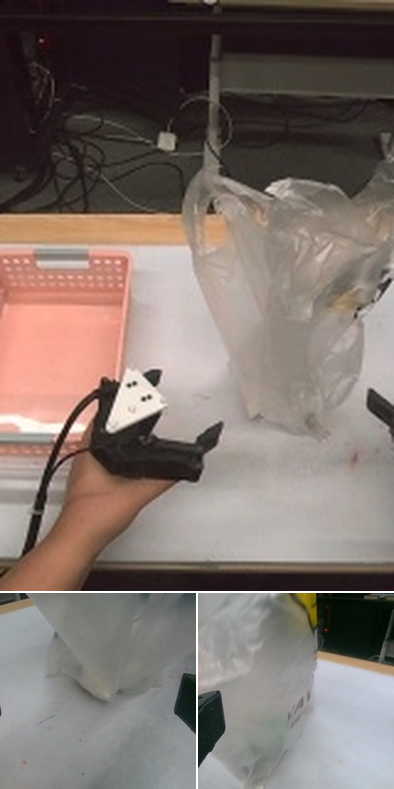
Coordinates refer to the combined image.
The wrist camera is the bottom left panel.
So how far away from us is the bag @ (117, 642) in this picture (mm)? 179 millimeters
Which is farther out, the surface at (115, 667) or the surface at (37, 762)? the surface at (115, 667)
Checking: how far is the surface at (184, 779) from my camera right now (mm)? 177 millimeters
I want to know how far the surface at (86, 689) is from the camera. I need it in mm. 230 millimeters
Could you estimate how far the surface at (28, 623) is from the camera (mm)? 340 millimeters
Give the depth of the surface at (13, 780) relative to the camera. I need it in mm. 152 millimeters
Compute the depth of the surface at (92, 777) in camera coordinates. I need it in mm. 164 millimeters
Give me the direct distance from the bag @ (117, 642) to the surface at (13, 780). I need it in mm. 163 millimeters
